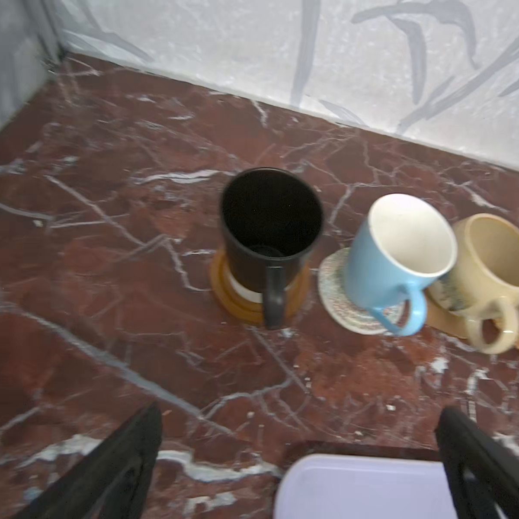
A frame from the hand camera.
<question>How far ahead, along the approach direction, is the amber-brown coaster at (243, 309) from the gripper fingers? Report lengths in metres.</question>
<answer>The forward distance from the fingertips along the tool axis to the amber-brown coaster at (243, 309) is 0.183 m.</answer>
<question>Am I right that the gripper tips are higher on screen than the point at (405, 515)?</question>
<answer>Yes.</answer>
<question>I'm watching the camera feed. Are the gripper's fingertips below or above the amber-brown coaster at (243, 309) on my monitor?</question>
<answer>In the picture, the gripper's fingertips are below the amber-brown coaster at (243, 309).</answer>
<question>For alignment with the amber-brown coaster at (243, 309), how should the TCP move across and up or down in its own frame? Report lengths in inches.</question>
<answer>Aligning the claw with the amber-brown coaster at (243, 309) in the gripper frame takes 2.1 in left and 3.5 in down.</answer>
